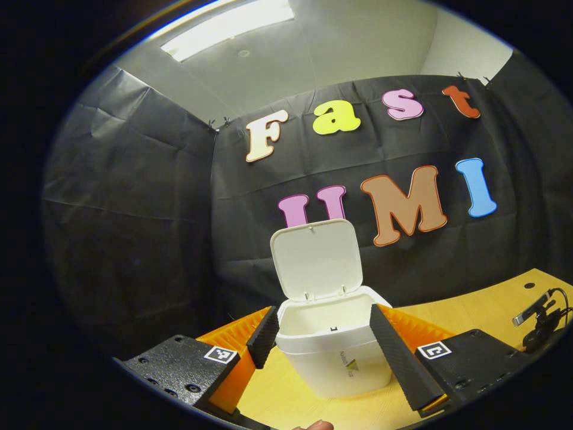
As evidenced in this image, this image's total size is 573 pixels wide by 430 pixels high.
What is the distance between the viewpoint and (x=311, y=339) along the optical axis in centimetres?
22.8

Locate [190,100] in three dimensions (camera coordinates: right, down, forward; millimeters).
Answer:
(-1352, -1651, 1792)

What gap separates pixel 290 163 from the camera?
33.33 inches

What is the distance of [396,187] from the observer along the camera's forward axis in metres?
0.63

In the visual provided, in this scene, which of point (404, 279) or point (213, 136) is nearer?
point (404, 279)

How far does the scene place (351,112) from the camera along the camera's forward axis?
2.415 feet

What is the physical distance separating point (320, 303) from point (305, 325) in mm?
80

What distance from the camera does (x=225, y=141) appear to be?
104.9cm

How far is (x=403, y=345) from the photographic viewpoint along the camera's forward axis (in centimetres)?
6.1

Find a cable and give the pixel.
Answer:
(566, 300)

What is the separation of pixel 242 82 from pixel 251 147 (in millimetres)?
1387

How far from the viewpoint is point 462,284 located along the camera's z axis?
1.560 feet

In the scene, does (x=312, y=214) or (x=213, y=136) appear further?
(x=213, y=136)

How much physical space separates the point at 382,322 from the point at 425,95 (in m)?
1.03

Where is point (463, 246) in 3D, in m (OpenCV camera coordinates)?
(0.692, 0.148, 0.493)

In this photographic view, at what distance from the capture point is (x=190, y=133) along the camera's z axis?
0.85m

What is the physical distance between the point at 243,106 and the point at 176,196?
1.30m

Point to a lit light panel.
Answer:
[227, 31]

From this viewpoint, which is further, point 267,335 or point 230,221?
point 230,221
